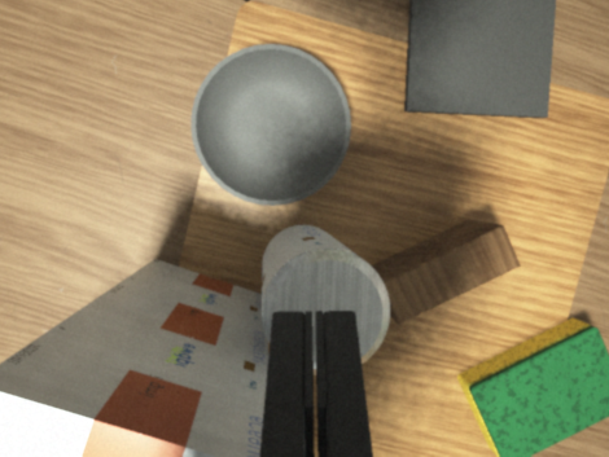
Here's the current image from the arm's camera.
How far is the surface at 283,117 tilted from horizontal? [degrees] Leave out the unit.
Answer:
0
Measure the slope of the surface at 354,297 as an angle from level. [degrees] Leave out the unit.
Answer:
0
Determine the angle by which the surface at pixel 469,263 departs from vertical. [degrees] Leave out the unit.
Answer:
90
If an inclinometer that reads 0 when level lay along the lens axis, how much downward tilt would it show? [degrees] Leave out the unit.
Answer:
83
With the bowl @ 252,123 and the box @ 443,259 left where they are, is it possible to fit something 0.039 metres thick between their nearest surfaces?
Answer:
yes
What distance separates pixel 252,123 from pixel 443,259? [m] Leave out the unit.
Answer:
0.145
